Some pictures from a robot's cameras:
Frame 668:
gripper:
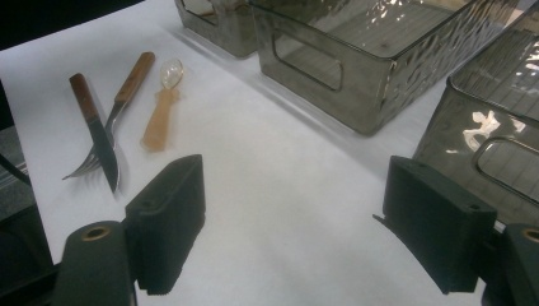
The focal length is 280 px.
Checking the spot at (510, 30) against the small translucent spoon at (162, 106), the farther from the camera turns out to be the small translucent spoon at (162, 106).
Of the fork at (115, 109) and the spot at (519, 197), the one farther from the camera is the fork at (115, 109).
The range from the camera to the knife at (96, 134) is 262 mm.
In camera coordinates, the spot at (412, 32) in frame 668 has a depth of 331 mm.
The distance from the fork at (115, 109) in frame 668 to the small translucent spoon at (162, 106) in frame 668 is 54 mm.
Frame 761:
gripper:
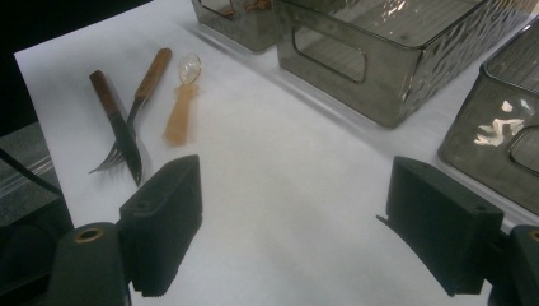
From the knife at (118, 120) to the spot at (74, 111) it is 75 mm.
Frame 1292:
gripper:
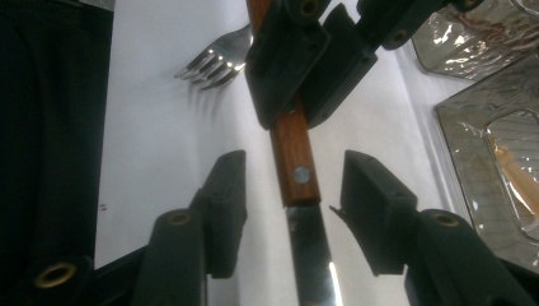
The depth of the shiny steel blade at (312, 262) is 87 mm.
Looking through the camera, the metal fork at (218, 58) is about 166 mm away.
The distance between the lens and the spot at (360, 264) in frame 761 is 170 mm.
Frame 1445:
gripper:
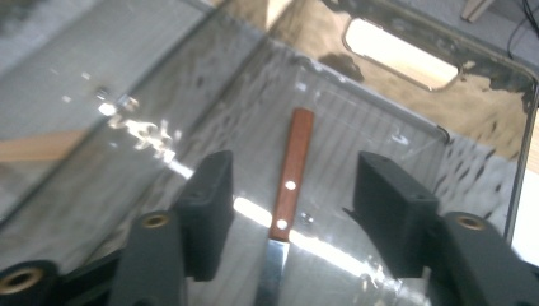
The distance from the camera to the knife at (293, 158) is 197 mm.
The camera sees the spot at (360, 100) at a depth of 234 mm.
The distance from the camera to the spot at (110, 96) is 216 mm.
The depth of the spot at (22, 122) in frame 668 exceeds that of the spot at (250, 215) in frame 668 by 96 mm.
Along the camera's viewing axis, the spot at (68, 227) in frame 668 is 209 mm out.
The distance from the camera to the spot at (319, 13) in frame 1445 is 204 mm.
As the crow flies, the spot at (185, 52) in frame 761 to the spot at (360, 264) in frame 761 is 317 mm.
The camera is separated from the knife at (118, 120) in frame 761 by 275 mm.
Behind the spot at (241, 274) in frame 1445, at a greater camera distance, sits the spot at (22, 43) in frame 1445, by 39 mm.
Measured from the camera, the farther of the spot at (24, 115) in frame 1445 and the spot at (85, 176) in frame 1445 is the spot at (24, 115) in frame 1445.
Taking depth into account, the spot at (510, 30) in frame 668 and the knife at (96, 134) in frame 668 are 345 mm apart.
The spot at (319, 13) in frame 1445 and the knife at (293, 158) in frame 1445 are 110 mm apart.
